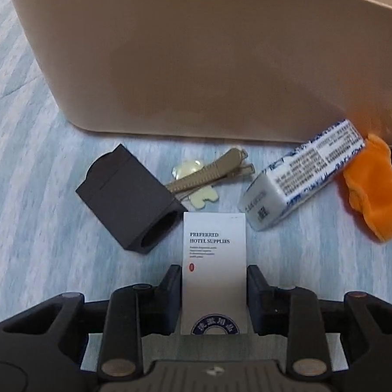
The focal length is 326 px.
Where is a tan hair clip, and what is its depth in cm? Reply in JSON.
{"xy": [209, 175], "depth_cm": 17.2}
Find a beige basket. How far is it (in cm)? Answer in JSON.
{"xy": [249, 54], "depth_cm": 12.0}
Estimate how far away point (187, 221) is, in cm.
14.8
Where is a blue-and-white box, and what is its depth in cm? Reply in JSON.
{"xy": [301, 180], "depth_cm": 14.2}
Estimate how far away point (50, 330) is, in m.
0.069
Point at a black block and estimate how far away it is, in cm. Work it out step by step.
Location: (127, 197)
Edge pixels: (103, 225), (153, 175)
Apparent size = √((153 − 103)² + (225 − 175)²) = 71 px
True size ≈ 3.1 cm
Distance = focal length × true size ÷ apparent size = 326 × 3.1 ÷ 71 = 14.2 cm
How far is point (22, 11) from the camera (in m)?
0.098
